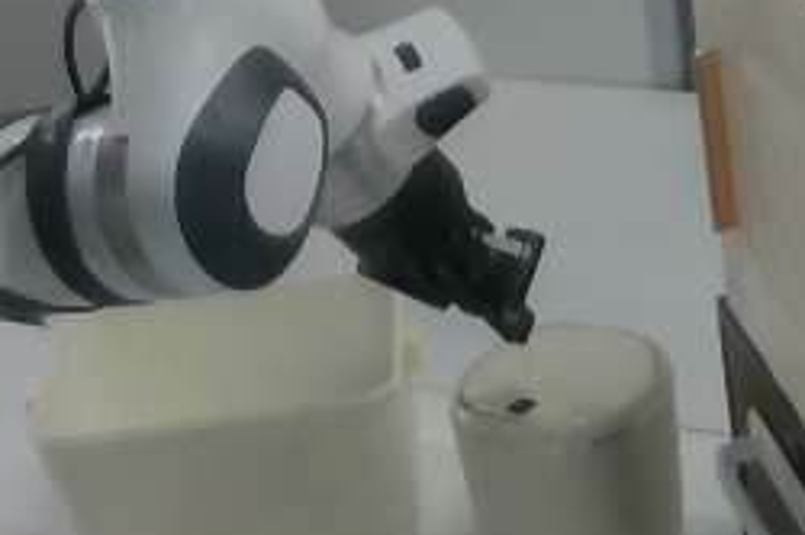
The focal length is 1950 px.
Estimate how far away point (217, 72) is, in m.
0.897
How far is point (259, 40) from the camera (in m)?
0.915
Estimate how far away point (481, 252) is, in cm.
108.0
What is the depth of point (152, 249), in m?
0.895
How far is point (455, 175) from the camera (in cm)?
106.6
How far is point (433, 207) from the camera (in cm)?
104.7
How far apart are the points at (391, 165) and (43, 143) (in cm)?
17.6
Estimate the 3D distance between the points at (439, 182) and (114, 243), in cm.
20.7
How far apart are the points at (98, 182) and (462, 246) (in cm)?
23.6
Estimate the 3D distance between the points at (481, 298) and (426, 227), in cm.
8.3
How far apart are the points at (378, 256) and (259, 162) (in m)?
0.170
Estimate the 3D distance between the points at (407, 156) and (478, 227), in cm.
8.5
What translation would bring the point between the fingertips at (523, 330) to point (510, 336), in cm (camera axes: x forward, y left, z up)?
-1.1, 0.7, -0.5
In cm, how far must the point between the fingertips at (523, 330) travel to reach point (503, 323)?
2.9
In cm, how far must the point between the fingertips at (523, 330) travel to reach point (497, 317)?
3.6
